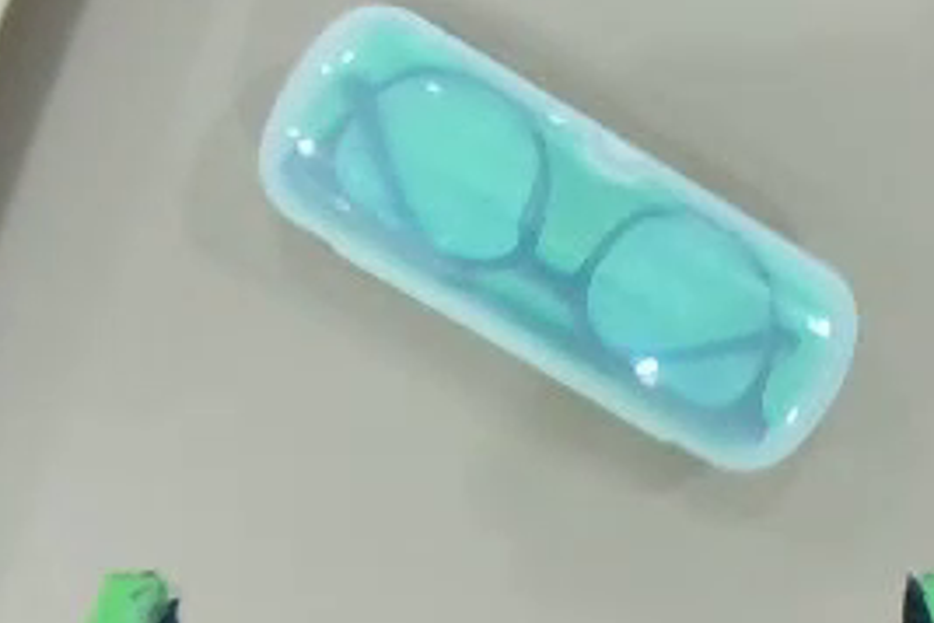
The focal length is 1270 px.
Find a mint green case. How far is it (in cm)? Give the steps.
Location: (463, 187)
Edge pixels: (287, 79), (826, 405)
Apparent span = √((826 - 287)² + (405 - 79)²) = 630 px
Physical span ≈ 16.1 cm
Distance = focal length × physical span / apparent span = 1270 × 16.1 / 630 = 32.5 cm
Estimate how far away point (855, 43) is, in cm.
34.8
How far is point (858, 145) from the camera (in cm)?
35.1
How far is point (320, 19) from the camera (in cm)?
32.5
